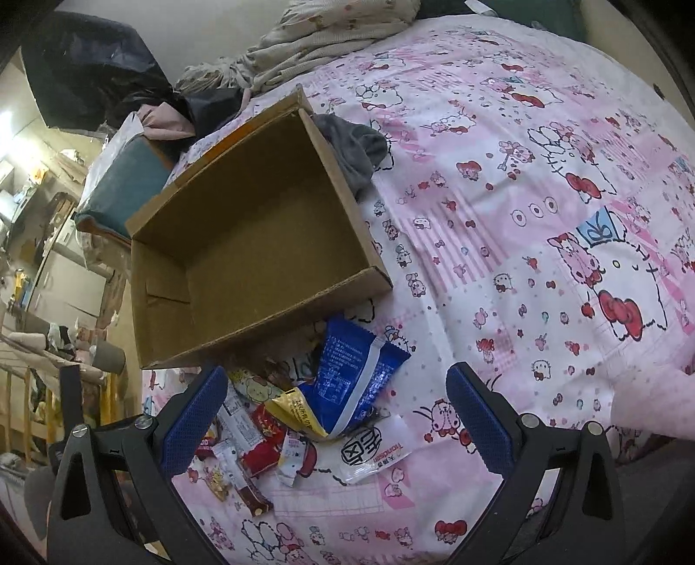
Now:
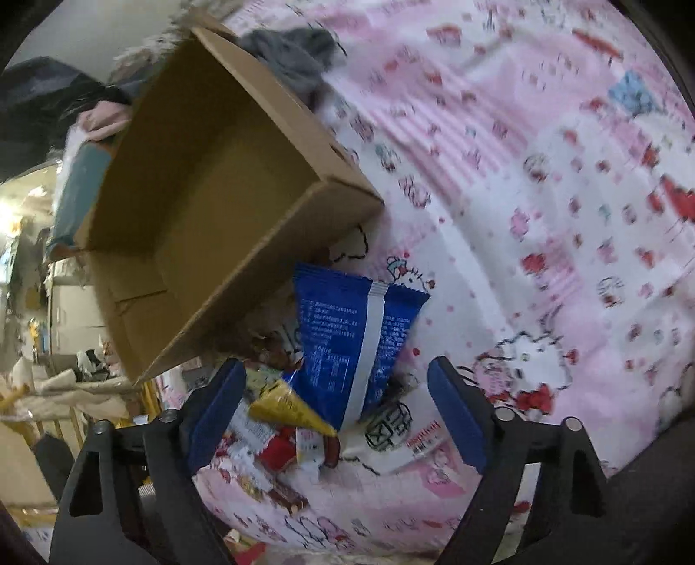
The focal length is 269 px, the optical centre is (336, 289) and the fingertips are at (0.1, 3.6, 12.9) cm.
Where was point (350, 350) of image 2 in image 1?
[352, 377]
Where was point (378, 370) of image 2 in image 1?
[366, 397]
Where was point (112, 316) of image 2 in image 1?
[140, 305]
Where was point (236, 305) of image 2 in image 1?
[265, 333]
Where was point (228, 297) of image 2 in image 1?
[267, 327]
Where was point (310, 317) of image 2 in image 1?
[332, 348]
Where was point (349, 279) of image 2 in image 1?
[362, 330]
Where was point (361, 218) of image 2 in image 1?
[373, 294]
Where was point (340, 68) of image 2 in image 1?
[386, 174]
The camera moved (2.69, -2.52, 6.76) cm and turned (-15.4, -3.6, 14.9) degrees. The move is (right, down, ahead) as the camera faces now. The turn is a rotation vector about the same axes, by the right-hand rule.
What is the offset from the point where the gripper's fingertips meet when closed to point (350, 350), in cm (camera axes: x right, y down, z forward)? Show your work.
In image 1: (352, 377)
Lens distortion: small
Without the rotation = (352, 377) rotated by (15.4, 3.6, -14.9) degrees = (380, 294)
Shift in y = 294 − 350 = -56 px
Pixels from centre = 294 − 289 = 5 px
Depth = (focal length × move down − pixels from centre × move ahead) ÷ shift = (269 × (-2.52) − 5 × 6.76) ÷ (-56) = (-677.88 − 33.8) ÷ (-56) = -711.68 ÷ (-56) = 12.7 cm
Right of the camera = (x − centre x) × depth ÷ focal length = (350 − 336) × 12.7 ÷ 269 = 0.7 cm
Down from the camera = (y − centre y) × depth ÷ focal length = (350 − 289) × 12.7 ÷ 269 = 2.9 cm
From the fingertips = (right, down, depth) − fingertips = (0.7, 2.9, 12.7) − (0.1, 3.6, 12.9) = (0.6, -0.7, -0.2) cm
Between the fingers? yes
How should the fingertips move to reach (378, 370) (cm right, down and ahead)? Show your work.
In image 1: (366, 397)
Lens distortion: too large to triangulate
Depth ≈ 14.2 cm
Right of the camera = (x − centre x) × depth ÷ focal length = (378 − 336) × 14.2 ÷ 269 = 2.2 cm
Down from the camera = (y − centre y) × depth ÷ focal length = (370 − 289) × 14.2 ÷ 269 = 4.3 cm
From the fingertips = (right, down, depth) − fingertips = (2.2, 4.3, 14.2) − (0.1, 3.6, 12.9) = (2.1, 0.7, 1.3) cm
Between the fingers? maybe
